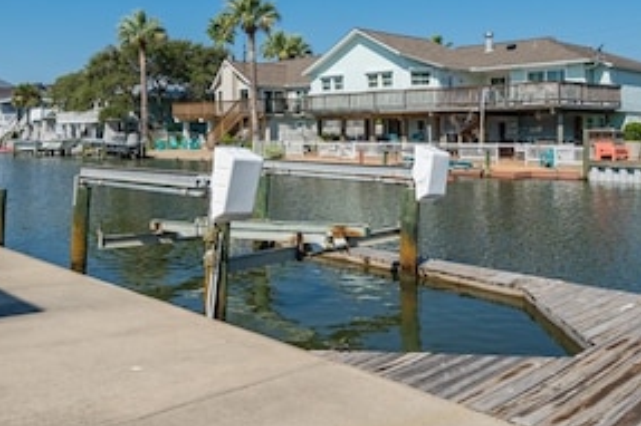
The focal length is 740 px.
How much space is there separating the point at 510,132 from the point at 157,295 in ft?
107

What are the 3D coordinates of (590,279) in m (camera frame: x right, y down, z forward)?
(4.58, 1.10, 12.83)

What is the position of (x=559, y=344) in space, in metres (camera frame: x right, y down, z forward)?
(2.80, 1.52, 8.97)

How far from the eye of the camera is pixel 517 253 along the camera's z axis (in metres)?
15.3

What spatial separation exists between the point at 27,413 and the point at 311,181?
3036cm

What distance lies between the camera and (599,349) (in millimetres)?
7395

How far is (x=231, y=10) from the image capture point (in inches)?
2023

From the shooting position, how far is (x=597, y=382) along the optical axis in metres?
6.25

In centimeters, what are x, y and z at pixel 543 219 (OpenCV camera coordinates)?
(600, 14, 2012)

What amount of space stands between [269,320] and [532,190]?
739 inches

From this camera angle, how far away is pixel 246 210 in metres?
7.58

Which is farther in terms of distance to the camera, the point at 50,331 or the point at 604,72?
the point at 604,72

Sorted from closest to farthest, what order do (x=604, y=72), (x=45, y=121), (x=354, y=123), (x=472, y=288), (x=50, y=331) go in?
(x=50, y=331) < (x=472, y=288) < (x=604, y=72) < (x=354, y=123) < (x=45, y=121)

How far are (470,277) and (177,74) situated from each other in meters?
55.0

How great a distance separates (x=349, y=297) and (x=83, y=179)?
466 cm

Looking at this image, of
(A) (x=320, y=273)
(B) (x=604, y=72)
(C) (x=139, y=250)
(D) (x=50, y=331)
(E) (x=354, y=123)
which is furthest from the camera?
(E) (x=354, y=123)

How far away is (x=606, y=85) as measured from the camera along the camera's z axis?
3828 centimetres

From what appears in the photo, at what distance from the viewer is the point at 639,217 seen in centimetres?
2039

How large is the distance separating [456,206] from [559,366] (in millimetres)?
16638

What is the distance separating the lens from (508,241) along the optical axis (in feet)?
54.6

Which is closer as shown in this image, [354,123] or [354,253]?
[354,253]

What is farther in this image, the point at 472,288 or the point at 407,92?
the point at 407,92

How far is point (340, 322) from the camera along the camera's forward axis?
10.4m
